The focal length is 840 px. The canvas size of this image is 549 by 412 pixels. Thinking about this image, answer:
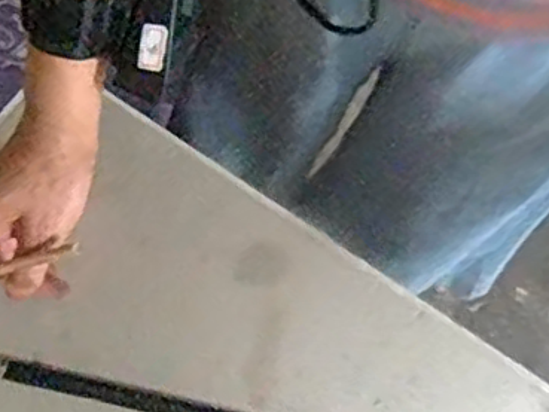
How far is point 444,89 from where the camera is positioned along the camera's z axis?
0.576m

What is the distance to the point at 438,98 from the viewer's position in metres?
0.591

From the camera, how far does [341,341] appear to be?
58.1cm

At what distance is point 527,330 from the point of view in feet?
4.693

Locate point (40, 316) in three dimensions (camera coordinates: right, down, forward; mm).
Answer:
(-154, 73, 534)

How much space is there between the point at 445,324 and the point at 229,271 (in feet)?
0.507

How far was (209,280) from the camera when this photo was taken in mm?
571

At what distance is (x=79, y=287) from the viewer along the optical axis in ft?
1.793

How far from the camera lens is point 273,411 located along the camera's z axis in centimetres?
55.7

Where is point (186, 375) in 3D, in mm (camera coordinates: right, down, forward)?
(-59, 113, 551)

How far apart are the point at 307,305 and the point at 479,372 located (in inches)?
4.95

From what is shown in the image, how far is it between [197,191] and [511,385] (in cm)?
25.2

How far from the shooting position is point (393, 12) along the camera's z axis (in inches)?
20.37

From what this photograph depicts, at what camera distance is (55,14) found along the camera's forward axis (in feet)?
1.488

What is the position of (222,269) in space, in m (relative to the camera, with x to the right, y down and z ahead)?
(-0.037, 0.044, 0.577)

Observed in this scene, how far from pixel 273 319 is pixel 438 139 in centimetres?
19.3

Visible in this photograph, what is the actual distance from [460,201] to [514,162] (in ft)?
0.242
